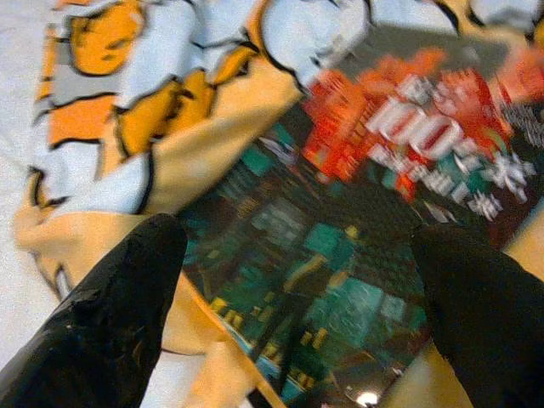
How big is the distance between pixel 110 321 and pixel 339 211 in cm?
11.9

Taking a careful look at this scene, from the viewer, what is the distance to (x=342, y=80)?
0.20 meters

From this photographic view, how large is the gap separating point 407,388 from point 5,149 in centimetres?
37.4

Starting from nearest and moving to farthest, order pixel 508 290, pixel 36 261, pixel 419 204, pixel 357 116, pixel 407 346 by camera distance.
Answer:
1. pixel 508 290
2. pixel 407 346
3. pixel 419 204
4. pixel 357 116
5. pixel 36 261

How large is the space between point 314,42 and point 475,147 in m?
0.18

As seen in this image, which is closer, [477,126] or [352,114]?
[477,126]

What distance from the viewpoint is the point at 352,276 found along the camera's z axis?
14.5cm

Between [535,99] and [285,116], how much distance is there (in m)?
0.12

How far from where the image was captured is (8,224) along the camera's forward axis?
26.7cm

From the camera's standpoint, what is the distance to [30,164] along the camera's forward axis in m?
0.30

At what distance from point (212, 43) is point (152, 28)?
57 millimetres

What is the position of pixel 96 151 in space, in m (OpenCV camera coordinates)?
(-0.138, -0.037, 0.270)

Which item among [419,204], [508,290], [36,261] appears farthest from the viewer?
[36,261]

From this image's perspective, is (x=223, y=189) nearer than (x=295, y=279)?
No

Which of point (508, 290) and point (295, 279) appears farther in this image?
point (295, 279)

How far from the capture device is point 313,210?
0.17 m

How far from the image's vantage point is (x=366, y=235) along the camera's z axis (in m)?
0.15

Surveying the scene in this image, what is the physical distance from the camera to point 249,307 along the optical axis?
0.506 ft

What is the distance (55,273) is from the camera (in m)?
0.20

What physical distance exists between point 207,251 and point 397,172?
0.331ft

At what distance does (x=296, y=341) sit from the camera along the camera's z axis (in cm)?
14.1

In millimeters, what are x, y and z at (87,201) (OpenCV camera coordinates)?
(-94, 1, 174)

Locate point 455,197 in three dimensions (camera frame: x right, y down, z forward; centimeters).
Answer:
(7.9, 0.0, 14.6)
